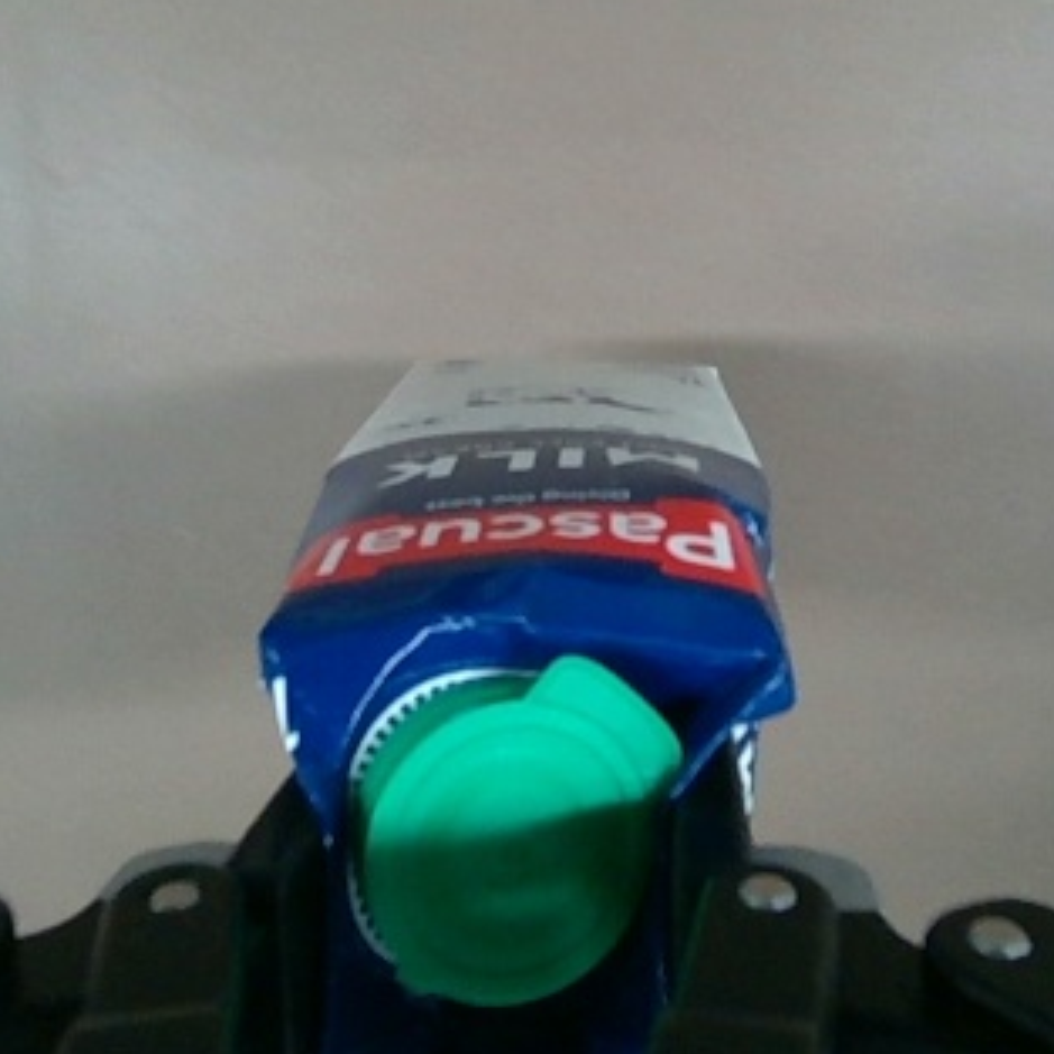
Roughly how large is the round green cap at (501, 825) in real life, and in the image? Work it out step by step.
Actual size ≈ 3.3 cm
Edge pixels: (450, 997), (550, 665)
Apparent size = sqrt((550 - 450)^2 + (997 - 665)^2) = 347 px
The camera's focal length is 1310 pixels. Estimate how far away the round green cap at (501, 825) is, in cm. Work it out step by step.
Depth = focal length * actual size / apparent size = 1310 * 3.3 / 347 = 12.5 cm
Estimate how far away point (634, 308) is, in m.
0.407
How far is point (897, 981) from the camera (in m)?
0.112
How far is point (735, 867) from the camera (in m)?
0.122
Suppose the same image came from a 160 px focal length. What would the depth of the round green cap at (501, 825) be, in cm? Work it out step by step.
Depth = focal length * actual size / apparent size = 160 * 3.3 / 347 = 1.5 cm
